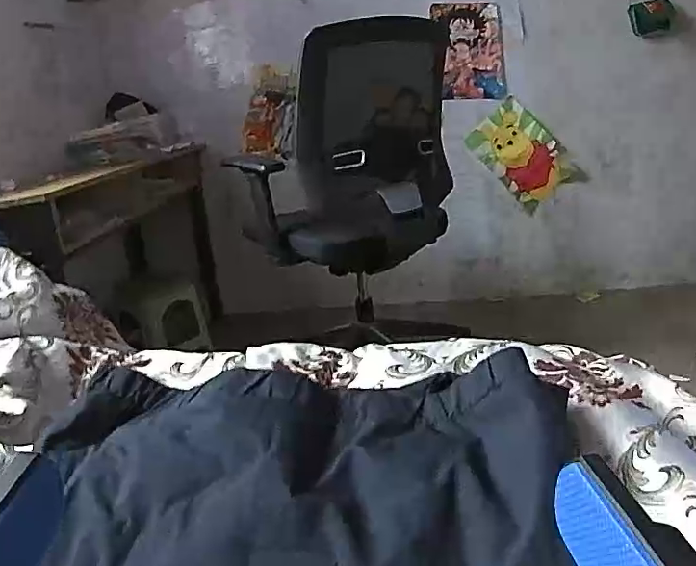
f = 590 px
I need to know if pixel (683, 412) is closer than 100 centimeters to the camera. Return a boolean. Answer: True
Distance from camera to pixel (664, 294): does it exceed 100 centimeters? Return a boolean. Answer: True
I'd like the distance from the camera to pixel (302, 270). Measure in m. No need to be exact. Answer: The depth is 2.31 meters.
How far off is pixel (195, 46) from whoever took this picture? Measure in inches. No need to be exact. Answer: It's about 81 inches away.
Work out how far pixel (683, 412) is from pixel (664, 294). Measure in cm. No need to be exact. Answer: It comes to 174 centimeters.
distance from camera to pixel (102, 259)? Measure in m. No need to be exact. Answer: Estimated at 2.07 meters.
